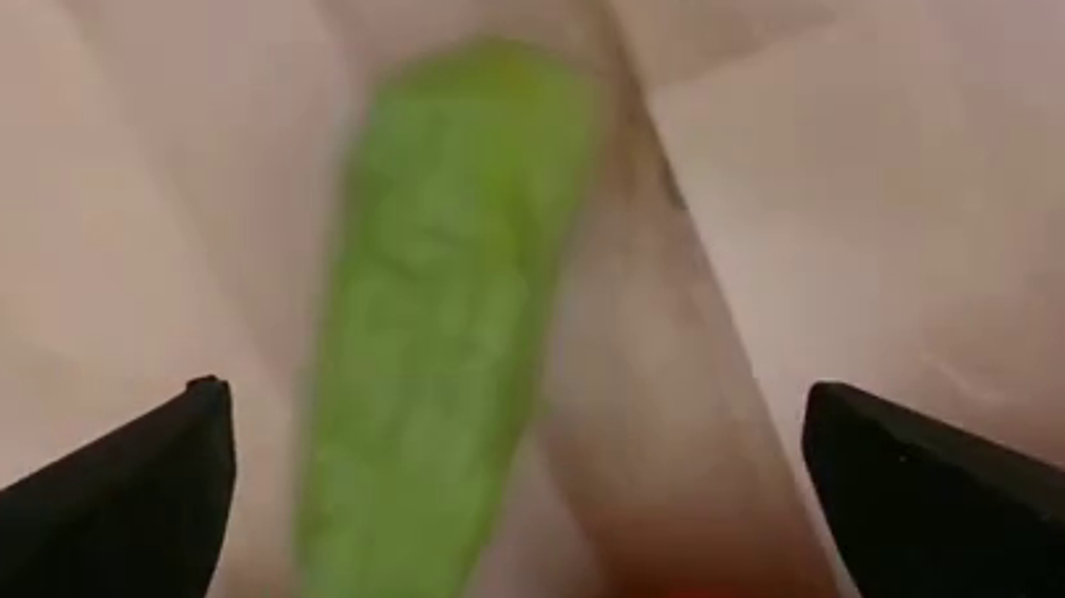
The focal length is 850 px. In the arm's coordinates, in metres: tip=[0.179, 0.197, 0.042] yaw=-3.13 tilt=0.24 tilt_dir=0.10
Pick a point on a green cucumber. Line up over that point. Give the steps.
Green cucumber: pixel (428, 331)
Where the gripper would land: (559, 317)
Error right in the image: about -0.019 m
Error up in the image: about 0.000 m
Image right, in the arm's axes = (cos(yaw), sin(yaw)) = (cos(-3.13), sin(-3.13)) = (-1.000, -0.012)
Image up, in the arm's axes = (-sin(yaw), cos(yaw)) = (0.012, -1.000)
Move = error right * image right + error up * image up = -0.019 * (-1.000, -0.012) + 0.000 * (0.012, -1.000) = (0.019, 0.000) m
New position = tip + move = (0.179, 0.197) + (0.019, 0.000) = (0.198, 0.197) m
Distance to move = sqrt(0.019^2 + 0.000^2) = 0.019 m
Lined up to begin with (within 0.02 m)? 0.019 < 0.02, so yes
